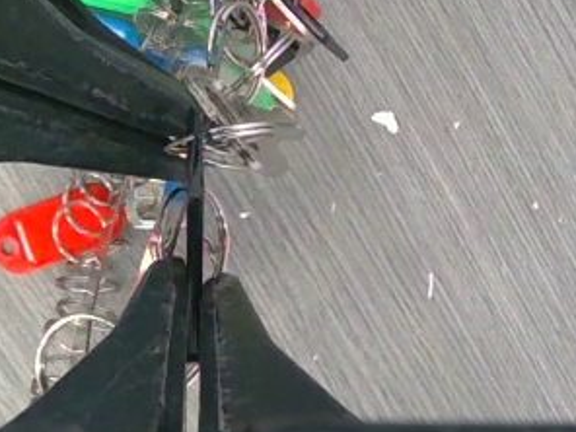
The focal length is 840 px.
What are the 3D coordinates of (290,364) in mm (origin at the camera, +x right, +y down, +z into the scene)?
(0, 17, 99)

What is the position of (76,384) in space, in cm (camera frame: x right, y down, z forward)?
(-2.3, 1.8, 9.1)

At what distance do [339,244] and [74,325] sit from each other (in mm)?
102

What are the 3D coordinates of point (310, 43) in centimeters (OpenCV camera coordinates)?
(0.8, -6.2, 30.4)

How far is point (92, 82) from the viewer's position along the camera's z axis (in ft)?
0.402

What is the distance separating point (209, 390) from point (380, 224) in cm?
23.3

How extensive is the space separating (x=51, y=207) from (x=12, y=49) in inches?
7.45

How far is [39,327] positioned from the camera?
300 millimetres

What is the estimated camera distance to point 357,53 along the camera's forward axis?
0.310 meters

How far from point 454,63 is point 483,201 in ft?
0.176

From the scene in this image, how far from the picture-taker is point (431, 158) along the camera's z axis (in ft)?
1.054

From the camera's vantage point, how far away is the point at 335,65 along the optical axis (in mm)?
309

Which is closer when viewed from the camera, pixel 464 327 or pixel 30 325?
pixel 30 325

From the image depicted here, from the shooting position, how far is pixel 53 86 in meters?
0.118

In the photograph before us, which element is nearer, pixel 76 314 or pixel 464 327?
pixel 76 314

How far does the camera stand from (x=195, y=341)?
0.114 meters

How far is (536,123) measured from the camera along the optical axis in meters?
0.328

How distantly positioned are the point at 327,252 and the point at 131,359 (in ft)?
0.728

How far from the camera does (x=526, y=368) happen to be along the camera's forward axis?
0.339 m

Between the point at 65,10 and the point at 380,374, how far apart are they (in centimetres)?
24.0
